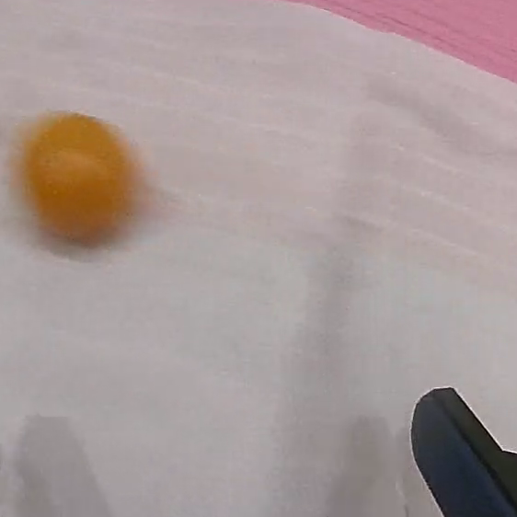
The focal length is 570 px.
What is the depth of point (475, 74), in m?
0.235
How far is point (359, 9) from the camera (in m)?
0.267
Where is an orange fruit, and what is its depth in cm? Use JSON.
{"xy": [79, 178], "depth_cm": 16.3}
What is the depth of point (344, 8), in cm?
26.6
